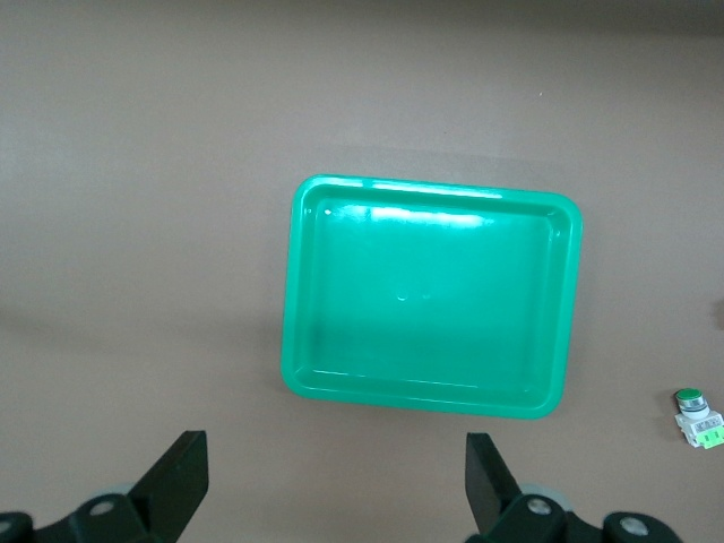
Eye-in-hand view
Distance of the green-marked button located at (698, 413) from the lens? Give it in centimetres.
51.0 cm or so.

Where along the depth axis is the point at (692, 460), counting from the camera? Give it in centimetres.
I'd estimate 53.7 cm.

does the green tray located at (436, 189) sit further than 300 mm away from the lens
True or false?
true

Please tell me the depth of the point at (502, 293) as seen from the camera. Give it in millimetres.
The camera is 531 mm from the point at (502, 293).

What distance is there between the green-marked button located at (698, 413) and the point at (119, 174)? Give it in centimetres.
About 75.3 cm.

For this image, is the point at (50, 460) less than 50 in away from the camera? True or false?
true

